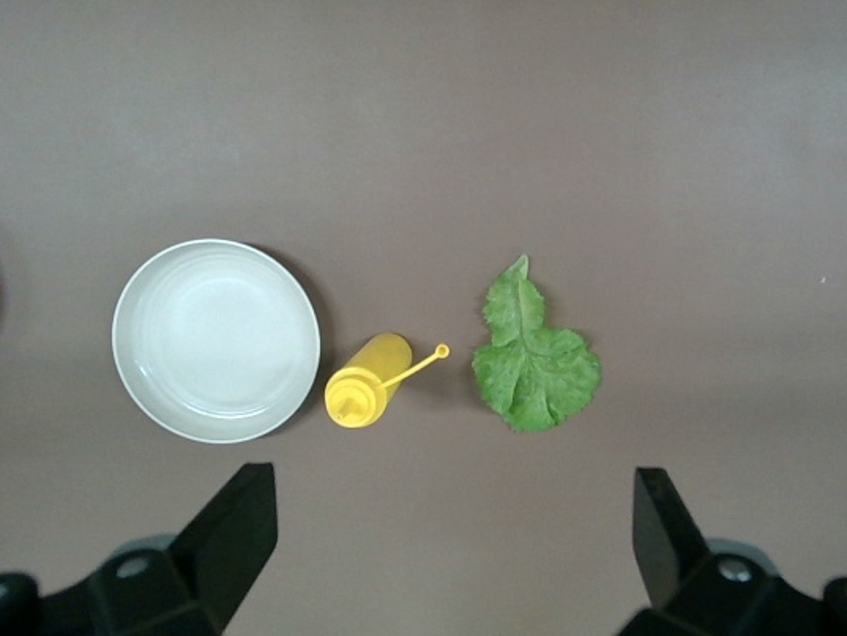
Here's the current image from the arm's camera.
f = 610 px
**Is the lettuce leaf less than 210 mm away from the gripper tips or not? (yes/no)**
no

